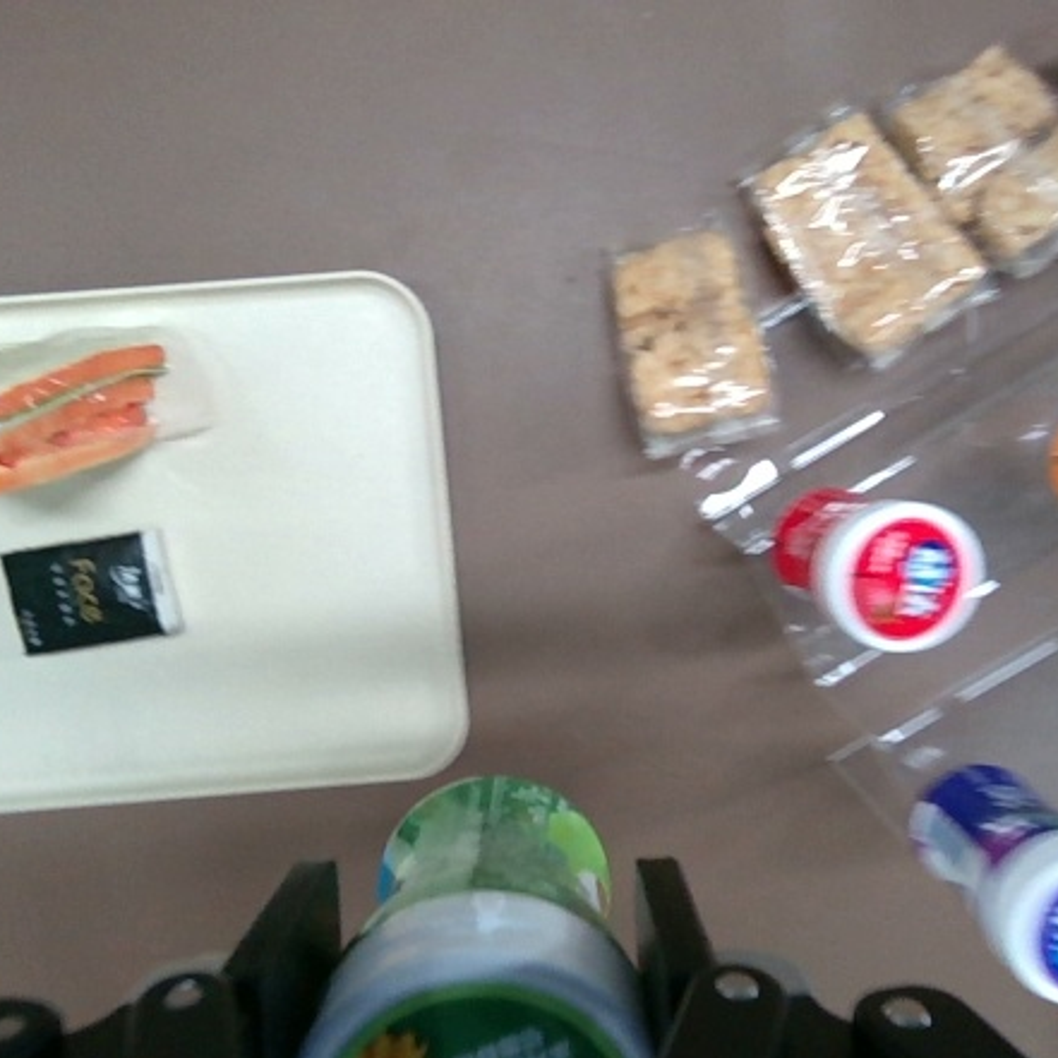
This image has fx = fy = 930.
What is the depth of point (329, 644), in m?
0.498
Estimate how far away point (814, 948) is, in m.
0.544
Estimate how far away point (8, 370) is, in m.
0.395
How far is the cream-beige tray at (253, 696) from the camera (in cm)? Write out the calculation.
Actual span ≈ 27.1 cm
Edge pixels: (88, 293), (124, 803)
Span in the image = √((124 - 88)² + (803 - 293)²) = 511 px
Depth = focal length × actual span / span in the image = 930 × 27.1 / 511 = 49.3 cm
